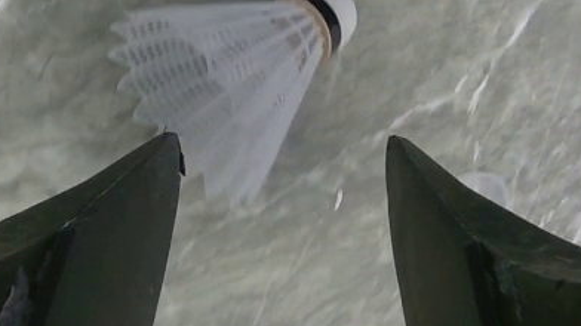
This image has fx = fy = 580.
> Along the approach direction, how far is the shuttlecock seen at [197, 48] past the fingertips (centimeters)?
To be level with the shuttlecock seen at [197, 48], the gripper must still advance 4.5 cm.
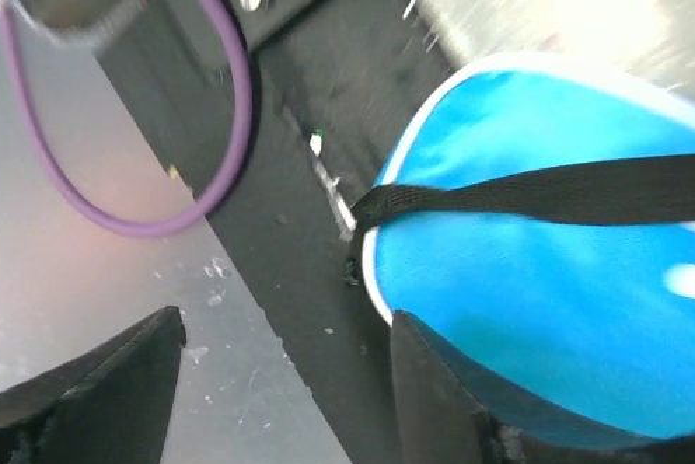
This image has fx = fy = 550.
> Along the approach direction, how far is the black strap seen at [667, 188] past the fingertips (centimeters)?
To be level with the black strap seen at [667, 188], the gripper must still advance 3.0 cm.
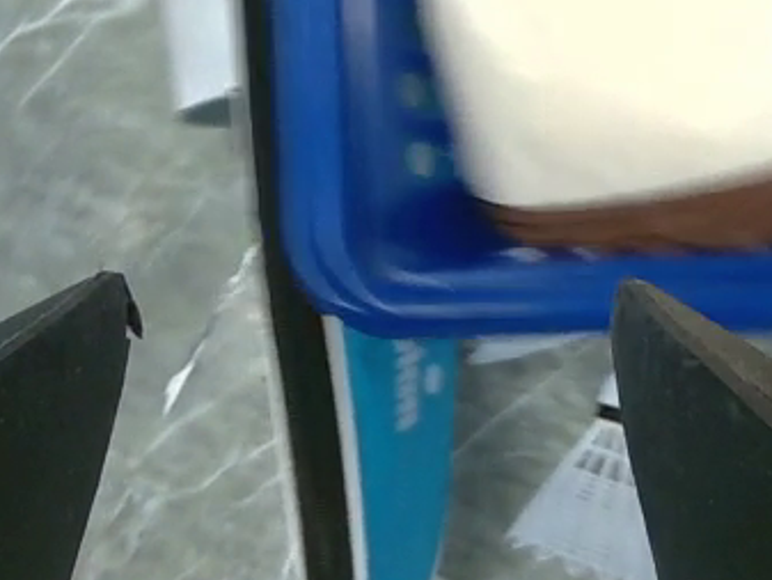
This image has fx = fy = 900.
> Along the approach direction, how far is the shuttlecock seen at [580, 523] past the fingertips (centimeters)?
To be level with the shuttlecock seen at [580, 523], the gripper must still advance 4.7 cm.
